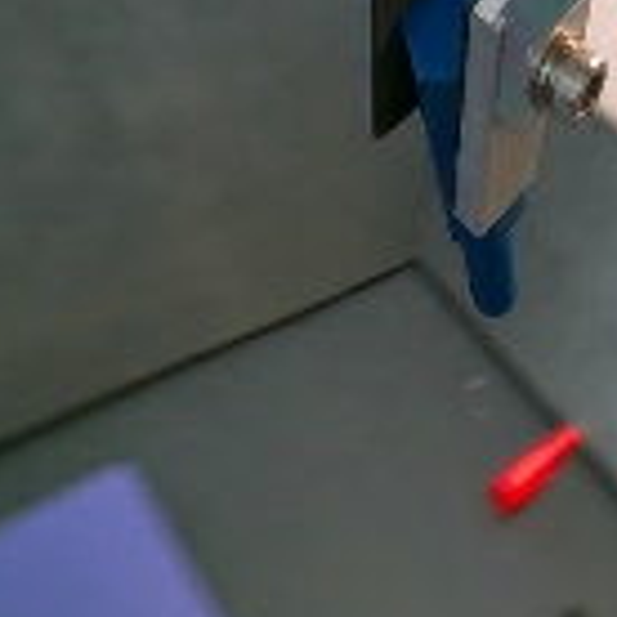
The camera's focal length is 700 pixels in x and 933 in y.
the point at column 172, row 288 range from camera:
20.3 inches
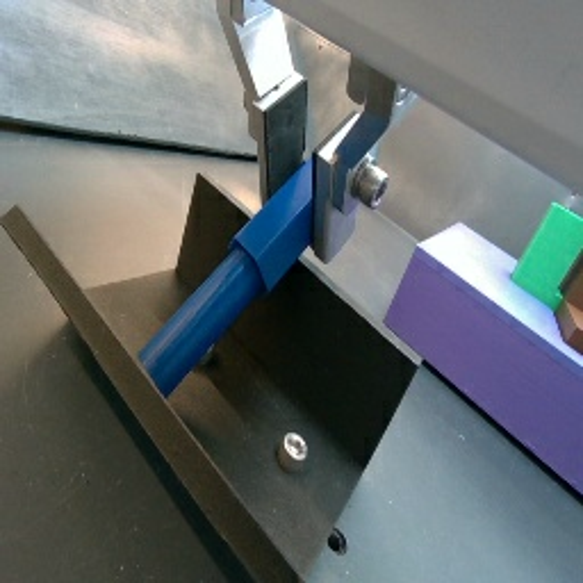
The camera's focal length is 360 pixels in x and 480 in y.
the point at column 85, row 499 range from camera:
3.9 inches
